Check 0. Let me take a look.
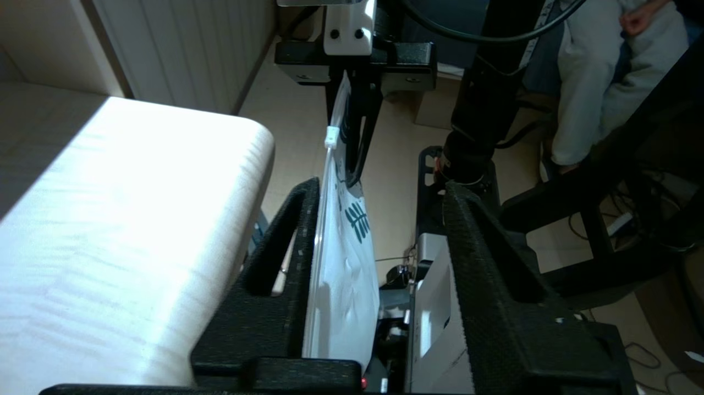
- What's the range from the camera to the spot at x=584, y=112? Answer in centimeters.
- About 132 cm.
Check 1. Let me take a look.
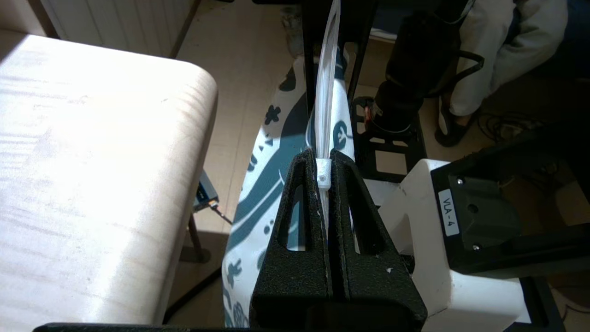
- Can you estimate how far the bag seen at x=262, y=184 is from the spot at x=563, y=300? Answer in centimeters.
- About 155 cm.
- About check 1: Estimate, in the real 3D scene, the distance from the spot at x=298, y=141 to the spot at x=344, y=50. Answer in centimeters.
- About 5 cm.
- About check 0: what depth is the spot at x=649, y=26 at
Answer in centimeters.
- About 125 cm.
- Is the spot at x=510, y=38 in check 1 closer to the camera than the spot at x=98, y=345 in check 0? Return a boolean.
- False
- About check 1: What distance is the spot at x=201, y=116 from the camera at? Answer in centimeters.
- About 35 cm.
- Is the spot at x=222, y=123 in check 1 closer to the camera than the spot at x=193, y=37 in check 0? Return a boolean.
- False
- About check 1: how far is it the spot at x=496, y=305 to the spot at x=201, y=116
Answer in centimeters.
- About 33 cm.
